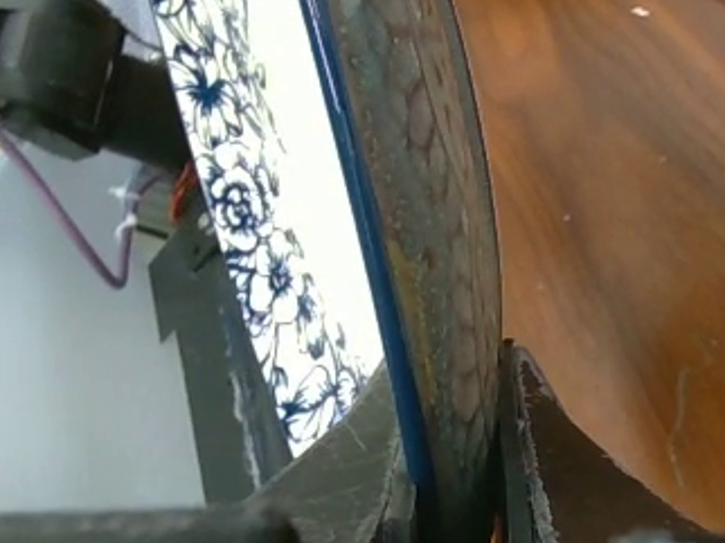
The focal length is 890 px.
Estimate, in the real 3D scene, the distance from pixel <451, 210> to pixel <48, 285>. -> 698 mm.
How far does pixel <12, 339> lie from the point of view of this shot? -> 793 mm.
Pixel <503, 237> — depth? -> 379 mm.
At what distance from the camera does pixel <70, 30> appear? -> 510 mm.
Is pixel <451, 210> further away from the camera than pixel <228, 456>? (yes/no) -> No.
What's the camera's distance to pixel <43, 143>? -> 539 mm.
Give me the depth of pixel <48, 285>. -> 757 mm.
